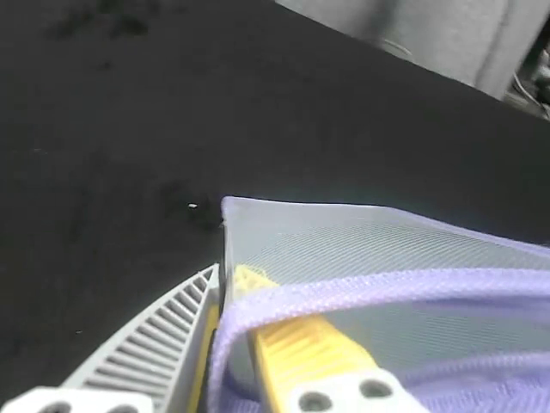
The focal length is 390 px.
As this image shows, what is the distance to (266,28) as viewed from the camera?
35.1 centimetres

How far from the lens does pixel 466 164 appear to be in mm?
309

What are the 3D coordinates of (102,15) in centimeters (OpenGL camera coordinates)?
(-14.1, 16.3, -34.2)

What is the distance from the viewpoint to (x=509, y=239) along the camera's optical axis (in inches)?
11.27

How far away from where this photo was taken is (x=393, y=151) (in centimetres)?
30.9

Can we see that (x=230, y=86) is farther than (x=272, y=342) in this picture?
Yes

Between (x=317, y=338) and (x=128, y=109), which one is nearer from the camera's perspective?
(x=317, y=338)

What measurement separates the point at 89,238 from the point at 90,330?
60 millimetres

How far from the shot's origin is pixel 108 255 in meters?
0.260

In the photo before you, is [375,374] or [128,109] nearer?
[375,374]

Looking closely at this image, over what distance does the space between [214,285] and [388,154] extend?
0.226 meters

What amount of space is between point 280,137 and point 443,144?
131 millimetres

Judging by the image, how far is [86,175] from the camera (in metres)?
0.282

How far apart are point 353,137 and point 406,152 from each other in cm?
4.3

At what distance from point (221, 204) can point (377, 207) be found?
11.5 cm

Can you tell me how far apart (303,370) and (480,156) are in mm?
289

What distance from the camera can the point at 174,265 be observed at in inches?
10.29

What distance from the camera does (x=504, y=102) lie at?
33.2 centimetres

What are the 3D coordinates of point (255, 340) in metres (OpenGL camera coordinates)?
(-0.002, -0.034, -0.097)

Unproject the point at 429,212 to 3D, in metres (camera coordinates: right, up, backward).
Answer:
(0.122, -0.008, -0.291)

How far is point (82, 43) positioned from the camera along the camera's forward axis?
1.077 ft
